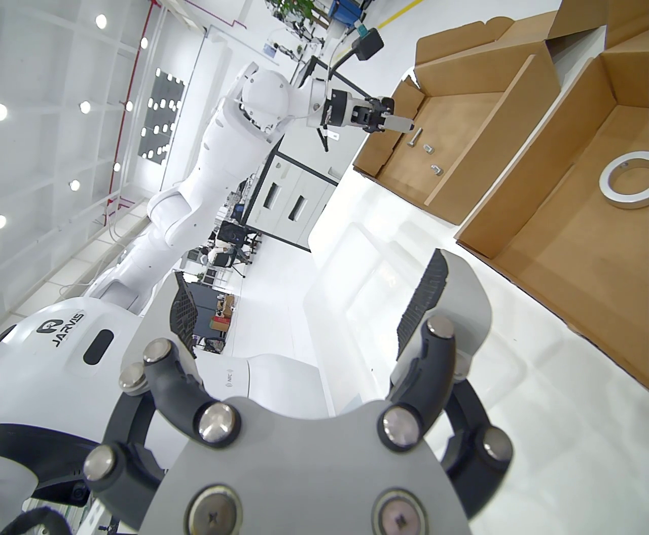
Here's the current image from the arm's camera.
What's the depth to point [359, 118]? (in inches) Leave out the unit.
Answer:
15.9
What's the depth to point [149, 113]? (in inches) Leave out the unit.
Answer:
190.1
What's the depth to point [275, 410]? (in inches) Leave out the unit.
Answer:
16.9
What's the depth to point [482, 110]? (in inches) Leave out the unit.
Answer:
14.4
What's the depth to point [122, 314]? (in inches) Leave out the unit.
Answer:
17.9
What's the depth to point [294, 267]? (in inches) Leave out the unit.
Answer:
119.3
